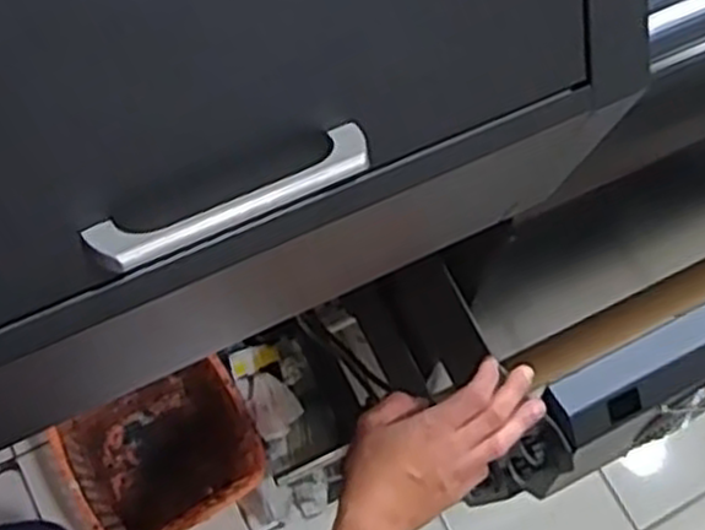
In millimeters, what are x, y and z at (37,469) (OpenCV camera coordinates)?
(-547, 355, 1518)

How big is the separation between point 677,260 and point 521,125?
2.591ft

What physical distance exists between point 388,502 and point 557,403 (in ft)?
0.507

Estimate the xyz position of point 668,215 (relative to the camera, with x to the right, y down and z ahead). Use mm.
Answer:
(388, -62, 1115)

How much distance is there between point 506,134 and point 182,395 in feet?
4.168

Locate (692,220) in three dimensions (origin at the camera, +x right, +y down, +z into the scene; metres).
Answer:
(0.418, -0.056, 1.121)

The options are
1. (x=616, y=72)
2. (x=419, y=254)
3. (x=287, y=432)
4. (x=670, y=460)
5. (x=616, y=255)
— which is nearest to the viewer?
(x=616, y=72)

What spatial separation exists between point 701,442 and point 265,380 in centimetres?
89.8

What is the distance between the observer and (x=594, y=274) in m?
1.119

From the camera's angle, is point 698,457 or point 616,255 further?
point 698,457

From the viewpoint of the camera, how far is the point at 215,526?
157.4 cm

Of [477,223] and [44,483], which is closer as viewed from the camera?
[477,223]

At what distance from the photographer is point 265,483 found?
1.385 m

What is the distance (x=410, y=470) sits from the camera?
68.7 centimetres

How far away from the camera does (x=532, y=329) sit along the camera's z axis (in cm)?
107.9

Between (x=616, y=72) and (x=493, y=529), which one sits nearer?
(x=616, y=72)

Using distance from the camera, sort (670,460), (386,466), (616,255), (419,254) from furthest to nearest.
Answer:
(670,460) > (616,255) > (386,466) > (419,254)

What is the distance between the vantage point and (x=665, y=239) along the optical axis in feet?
3.673

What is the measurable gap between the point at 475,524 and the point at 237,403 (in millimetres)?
558

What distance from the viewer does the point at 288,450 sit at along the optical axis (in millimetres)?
1411

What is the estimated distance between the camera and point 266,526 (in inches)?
61.61

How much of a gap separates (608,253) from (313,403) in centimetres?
53.5

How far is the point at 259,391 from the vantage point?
55.58 inches
